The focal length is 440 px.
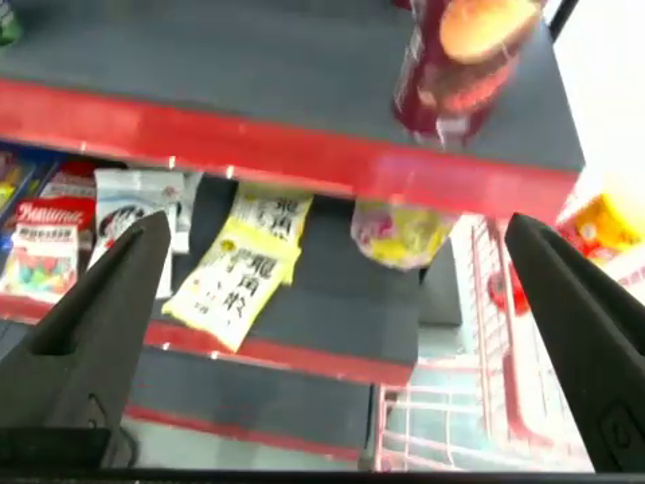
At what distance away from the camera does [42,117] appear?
0.296m

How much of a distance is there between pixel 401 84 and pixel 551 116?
4.56 inches

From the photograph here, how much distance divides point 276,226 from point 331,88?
1.389 ft

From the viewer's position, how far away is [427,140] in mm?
292

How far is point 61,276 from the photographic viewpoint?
63.9cm

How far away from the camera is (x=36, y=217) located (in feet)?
2.163

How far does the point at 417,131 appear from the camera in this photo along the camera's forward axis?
291 millimetres

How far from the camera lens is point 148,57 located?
1.029 feet

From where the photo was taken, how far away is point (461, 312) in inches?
51.35

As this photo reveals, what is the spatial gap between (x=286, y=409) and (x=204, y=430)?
195 millimetres

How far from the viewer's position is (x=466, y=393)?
3.792 ft

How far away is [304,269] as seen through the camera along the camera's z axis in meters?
0.708

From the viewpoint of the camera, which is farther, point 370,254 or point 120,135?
point 370,254

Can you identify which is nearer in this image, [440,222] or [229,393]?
[440,222]

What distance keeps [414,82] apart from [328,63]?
8.9 cm

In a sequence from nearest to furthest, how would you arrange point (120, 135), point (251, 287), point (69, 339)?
point (69, 339)
point (120, 135)
point (251, 287)

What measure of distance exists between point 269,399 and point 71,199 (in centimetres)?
57.8

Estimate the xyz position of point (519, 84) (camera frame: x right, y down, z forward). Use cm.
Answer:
(14.8, -11.9, 33.8)

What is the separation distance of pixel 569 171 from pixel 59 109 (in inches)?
13.46

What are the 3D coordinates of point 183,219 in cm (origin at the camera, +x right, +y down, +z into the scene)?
(-22.5, -3.5, 70.5)

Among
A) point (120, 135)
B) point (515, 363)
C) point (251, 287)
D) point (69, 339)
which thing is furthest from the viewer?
point (251, 287)

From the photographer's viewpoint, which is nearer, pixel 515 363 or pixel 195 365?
pixel 515 363

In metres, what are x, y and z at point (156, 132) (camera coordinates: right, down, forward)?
(-0.113, -0.075, 0.296)
